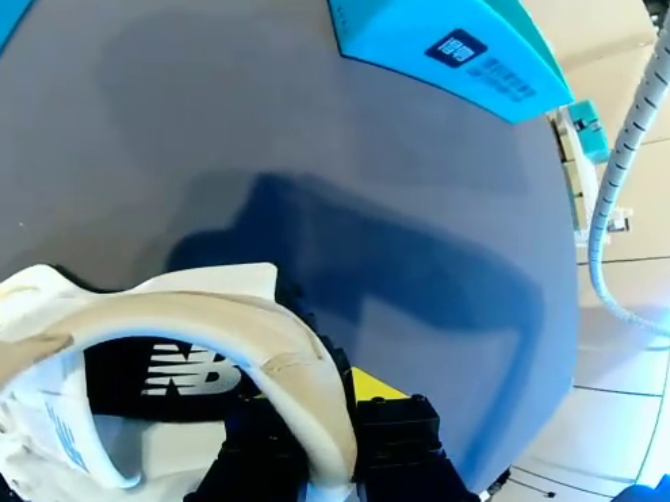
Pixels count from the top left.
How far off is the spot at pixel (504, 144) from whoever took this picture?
0.381 m
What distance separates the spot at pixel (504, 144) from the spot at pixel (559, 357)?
0.480 m
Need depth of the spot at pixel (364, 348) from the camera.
0.226 m
